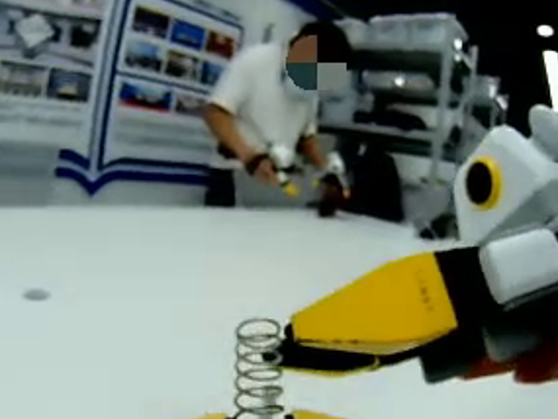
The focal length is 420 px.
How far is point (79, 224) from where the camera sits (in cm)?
89.4

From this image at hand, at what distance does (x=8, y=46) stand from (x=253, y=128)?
136.5cm

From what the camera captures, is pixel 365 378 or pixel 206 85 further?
pixel 206 85

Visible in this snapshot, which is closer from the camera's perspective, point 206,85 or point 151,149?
point 151,149

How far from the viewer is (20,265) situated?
55.1cm

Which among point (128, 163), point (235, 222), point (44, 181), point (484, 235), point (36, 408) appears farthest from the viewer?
point (128, 163)

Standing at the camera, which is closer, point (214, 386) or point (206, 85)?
point (214, 386)

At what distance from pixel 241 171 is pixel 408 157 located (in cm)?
280.9

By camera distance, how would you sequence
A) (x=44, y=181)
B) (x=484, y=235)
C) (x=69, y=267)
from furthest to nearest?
(x=44, y=181) > (x=69, y=267) > (x=484, y=235)

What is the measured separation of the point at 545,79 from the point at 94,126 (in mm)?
5009

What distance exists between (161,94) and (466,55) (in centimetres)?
202.1

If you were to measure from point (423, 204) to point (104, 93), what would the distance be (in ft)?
6.446

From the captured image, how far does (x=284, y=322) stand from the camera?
1.791ft

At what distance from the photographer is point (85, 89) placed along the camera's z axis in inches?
82.26

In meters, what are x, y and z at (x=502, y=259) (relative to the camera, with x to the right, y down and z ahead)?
(0.075, 0.016, 0.124)

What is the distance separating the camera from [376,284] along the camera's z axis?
0.126 m

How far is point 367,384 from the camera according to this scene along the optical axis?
0.405 meters

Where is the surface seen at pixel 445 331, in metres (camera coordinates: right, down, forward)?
(0.053, 0.038, 0.119)

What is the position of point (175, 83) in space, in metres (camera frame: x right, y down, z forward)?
(-0.661, -0.822, 2.541)

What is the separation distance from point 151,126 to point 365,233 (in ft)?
5.388

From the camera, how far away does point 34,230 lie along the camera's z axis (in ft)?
2.512

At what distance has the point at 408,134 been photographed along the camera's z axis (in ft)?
7.788

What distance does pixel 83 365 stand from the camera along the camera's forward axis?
0.343 meters
